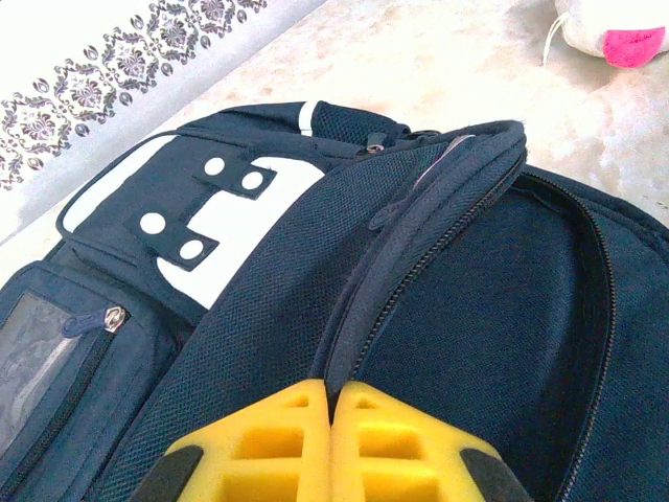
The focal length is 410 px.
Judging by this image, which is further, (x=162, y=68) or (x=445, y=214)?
(x=162, y=68)

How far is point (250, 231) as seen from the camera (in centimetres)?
23.2

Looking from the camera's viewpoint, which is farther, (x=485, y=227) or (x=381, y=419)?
(x=485, y=227)

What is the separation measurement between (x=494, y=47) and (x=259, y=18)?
0.298 meters

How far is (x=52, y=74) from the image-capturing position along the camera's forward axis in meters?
0.412

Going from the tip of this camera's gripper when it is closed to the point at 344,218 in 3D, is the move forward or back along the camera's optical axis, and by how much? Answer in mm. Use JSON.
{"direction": "forward", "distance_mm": 112}

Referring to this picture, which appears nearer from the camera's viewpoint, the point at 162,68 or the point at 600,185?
the point at 600,185

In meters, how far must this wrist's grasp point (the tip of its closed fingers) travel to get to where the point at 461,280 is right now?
0.114

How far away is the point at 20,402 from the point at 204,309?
118 mm

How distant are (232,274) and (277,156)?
0.095 m

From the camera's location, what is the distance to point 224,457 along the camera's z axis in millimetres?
61

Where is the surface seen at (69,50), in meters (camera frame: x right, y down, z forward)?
(-0.261, -0.206, 0.411)

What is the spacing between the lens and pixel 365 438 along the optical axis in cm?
7.0

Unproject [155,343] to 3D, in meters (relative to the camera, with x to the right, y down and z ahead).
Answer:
(-0.092, 0.047, 0.218)

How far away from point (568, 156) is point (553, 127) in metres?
0.035

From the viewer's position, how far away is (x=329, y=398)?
0.271 feet

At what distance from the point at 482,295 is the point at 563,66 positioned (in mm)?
307

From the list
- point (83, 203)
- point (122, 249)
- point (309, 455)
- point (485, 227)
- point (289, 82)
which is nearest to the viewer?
point (309, 455)

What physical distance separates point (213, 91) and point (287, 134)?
0.837 feet

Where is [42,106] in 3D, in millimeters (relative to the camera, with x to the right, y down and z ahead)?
(-294, -153, 418)

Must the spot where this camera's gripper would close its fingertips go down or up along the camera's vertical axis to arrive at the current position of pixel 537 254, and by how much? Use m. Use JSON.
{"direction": "up", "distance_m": 0.034}

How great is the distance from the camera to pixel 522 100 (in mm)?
362

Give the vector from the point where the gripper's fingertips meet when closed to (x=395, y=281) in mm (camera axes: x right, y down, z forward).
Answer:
(16, -27, 11)

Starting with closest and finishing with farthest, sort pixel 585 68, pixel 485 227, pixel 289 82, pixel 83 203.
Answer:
pixel 485 227 → pixel 83 203 → pixel 585 68 → pixel 289 82

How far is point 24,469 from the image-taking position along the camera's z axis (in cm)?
19.7

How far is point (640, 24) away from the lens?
31.0cm

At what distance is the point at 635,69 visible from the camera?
1.141 feet
